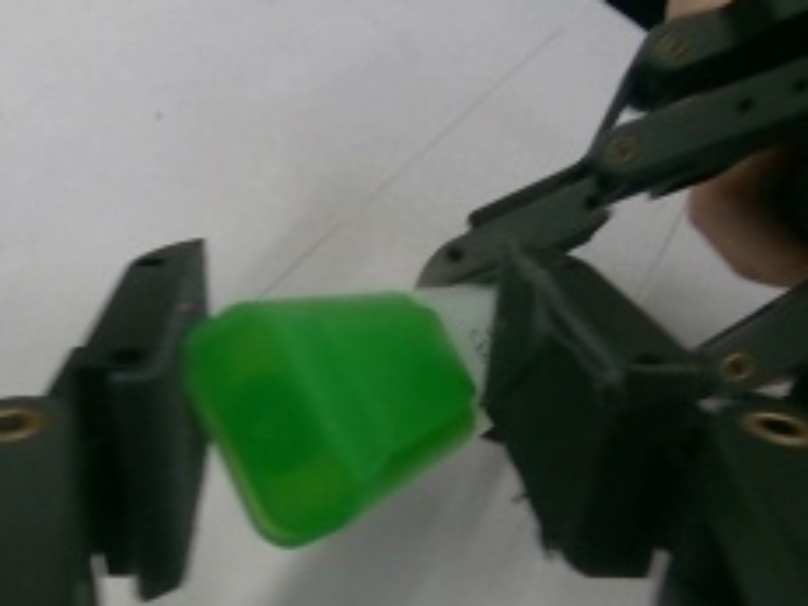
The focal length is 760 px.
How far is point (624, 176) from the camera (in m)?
0.14
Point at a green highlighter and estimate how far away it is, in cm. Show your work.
Position in the image: (330, 380)
Edge pixels: (287, 303), (385, 493)
Apparent size = √((385 - 287)² + (493 - 303)²) = 214 px
Actual size ≈ 2.6 cm
Distance = focal length × actual size / apparent size = 760 × 2.6 / 214 = 9.2 cm
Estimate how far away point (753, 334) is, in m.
0.14
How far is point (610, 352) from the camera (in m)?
0.08
